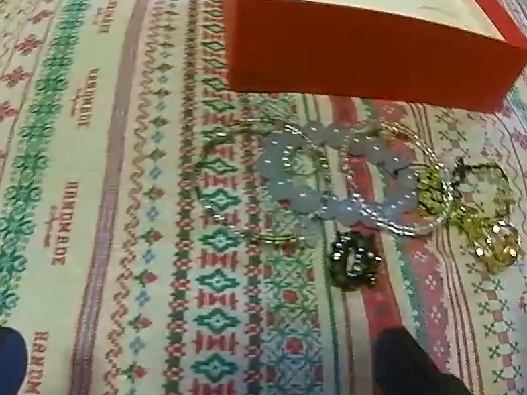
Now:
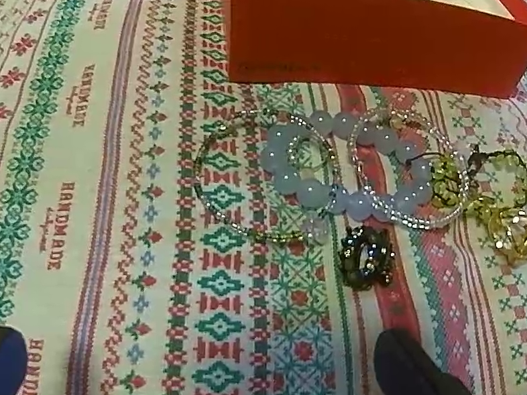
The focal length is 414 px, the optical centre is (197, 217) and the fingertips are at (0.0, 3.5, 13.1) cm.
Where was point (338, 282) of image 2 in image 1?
[327, 283]
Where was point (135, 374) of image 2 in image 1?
[137, 364]
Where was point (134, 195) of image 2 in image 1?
[136, 196]
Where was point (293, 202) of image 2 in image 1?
[286, 207]
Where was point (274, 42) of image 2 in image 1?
[272, 54]
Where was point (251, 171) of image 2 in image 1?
[248, 176]
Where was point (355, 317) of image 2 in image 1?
[342, 316]
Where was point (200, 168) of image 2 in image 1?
[199, 172]
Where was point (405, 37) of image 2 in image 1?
[398, 54]
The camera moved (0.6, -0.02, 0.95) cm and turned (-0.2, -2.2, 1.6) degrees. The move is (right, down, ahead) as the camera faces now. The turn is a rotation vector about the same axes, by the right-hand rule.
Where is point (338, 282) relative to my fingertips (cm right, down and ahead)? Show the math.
Match in image 1: (327, 283)
Lens distortion: small
With the camera's turn undone = (327, 283) rotated by (0.2, 2.2, -1.6) degrees = (346, 278)
Parallax in x = 346 - 338 = 8 px, too small to triangulate
Estimated depth ≈ 14.6 cm
Right of the camera ≈ 5.3 cm
Down from the camera ≈ 2.4 cm
Offset = (right, down, depth) - fingertips = (5.3, 2.4, 14.6) - (0.0, 3.5, 13.1) = (5.3, -1.1, 1.5) cm
Between the fingers? no
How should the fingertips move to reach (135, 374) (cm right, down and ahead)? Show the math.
Match in image 1: (137, 364)
Lens distortion: small
With the camera's turn undone = (137, 364) rotated by (0.2, 2.2, -1.6) degrees = (157, 363)
Parallax in x = 157 - 135 = 22 px
Pixels from centre = 157 - 197 = -40 px
Depth = (focal length · move right - pixels from centre · move ahead) / parallax = (414 · 0.6 - (-40) · 0.95) / 22 = (248.4 - (-38)) / 22 = 286.4 / 22 = 13.0 cm
Right of the camera ≈ -2.0 cm
Down from the camera ≈ 5.3 cm
Offset = (right, down, depth) - fingertips = (-2.0, 5.3, 13.0) - (0.0, 3.5, 13.1) = (-2.0, 1.8, -0.1) cm
Between the fingers? maybe
